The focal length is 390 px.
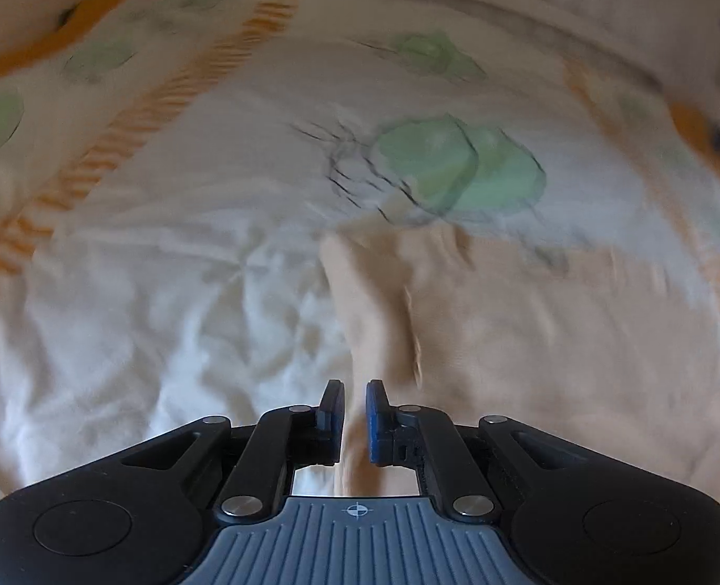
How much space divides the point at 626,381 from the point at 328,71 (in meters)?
0.649

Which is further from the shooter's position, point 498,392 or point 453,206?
point 453,206

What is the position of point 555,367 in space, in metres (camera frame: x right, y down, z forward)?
(0.140, 0.053, 0.251)

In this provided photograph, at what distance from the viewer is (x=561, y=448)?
76 millimetres

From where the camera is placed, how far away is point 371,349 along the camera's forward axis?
0.232 metres

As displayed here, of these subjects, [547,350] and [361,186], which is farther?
[361,186]

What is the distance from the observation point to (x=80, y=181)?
13.11 inches

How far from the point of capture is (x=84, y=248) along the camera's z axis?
0.273m

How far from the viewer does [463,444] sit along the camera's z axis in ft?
0.269

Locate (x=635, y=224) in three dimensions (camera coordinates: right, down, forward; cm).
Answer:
(37.4, -9.5, 43.1)

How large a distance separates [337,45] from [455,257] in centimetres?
68.3

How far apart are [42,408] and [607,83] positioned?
1.380 m

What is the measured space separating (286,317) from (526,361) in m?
0.168

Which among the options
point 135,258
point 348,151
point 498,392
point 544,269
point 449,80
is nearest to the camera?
point 498,392

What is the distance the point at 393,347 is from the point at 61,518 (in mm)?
205

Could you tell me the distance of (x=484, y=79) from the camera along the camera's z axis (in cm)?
74.6

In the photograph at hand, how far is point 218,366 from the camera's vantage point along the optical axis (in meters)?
0.226

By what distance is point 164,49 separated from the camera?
57.1 cm

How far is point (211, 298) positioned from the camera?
260 mm

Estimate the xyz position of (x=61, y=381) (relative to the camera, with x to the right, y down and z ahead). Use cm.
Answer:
(-19.1, 5.6, 19.1)

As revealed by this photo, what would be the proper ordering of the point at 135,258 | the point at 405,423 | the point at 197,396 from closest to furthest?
1. the point at 405,423
2. the point at 197,396
3. the point at 135,258

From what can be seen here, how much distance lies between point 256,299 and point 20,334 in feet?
0.619

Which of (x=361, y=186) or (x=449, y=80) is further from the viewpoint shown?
(x=449, y=80)
